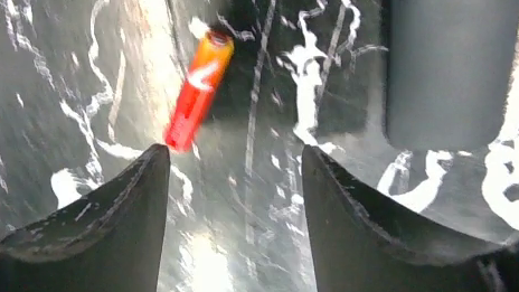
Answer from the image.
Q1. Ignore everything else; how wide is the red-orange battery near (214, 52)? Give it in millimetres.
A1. 11mm

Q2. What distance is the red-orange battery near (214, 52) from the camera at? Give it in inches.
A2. 5.6in

